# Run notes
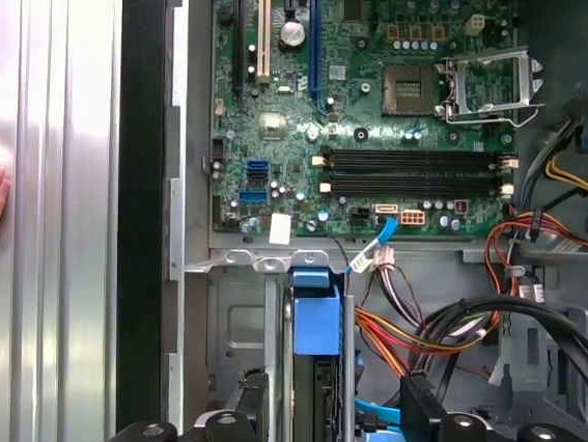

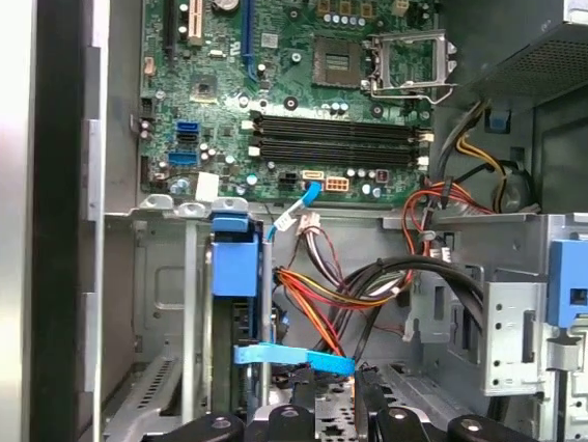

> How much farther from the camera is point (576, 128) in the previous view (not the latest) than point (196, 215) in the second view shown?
5.6 inches.
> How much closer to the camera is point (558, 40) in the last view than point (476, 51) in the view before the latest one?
3.6 inches.
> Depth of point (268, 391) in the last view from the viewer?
8.4 inches.
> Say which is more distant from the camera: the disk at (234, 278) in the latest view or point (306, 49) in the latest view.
Point (306, 49) in the latest view.
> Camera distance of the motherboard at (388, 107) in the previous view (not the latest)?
13.3 inches.
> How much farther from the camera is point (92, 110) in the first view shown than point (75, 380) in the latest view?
7.3 inches.
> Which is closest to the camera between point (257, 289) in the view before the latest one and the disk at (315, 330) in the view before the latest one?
The disk at (315, 330) in the view before the latest one.
